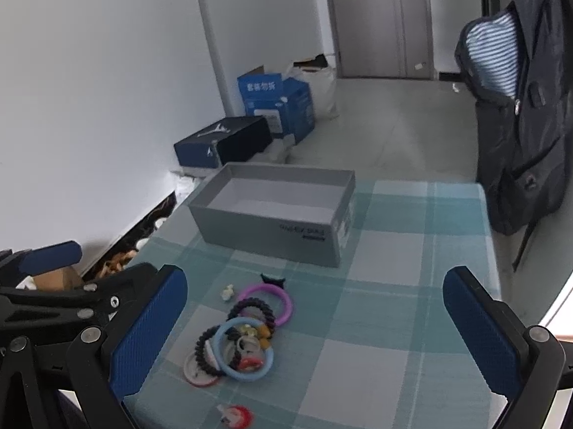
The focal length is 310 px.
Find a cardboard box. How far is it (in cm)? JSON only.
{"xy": [235, 137], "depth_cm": 115.1}
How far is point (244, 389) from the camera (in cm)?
21.1
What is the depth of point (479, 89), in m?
0.401
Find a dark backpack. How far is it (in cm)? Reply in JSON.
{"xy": [517, 56], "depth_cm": 39.3}
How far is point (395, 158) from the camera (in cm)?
133.5
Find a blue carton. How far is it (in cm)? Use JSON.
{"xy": [274, 97], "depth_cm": 145.6}
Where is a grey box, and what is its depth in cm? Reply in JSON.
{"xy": [296, 229], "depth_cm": 30.2}
